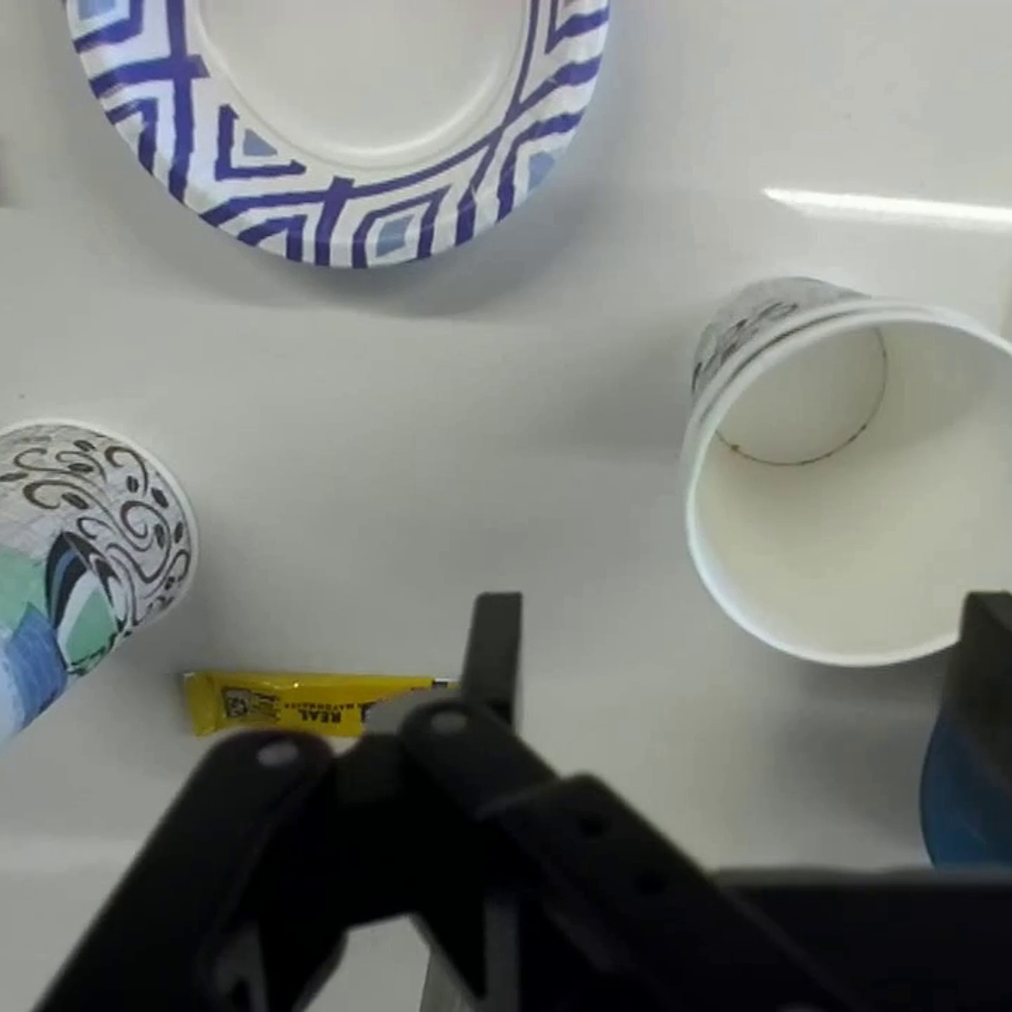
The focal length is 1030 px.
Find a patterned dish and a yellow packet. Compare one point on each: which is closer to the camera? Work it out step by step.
Patterned dish: pixel (342, 205), depth ≈ 31.6 cm
Yellow packet: pixel (316, 704), depth ≈ 40.6 cm
Comparison: 31.6 < 40.6
Closer: patterned dish
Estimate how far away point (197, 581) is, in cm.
39.5
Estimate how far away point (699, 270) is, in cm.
34.1
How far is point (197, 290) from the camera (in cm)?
34.9
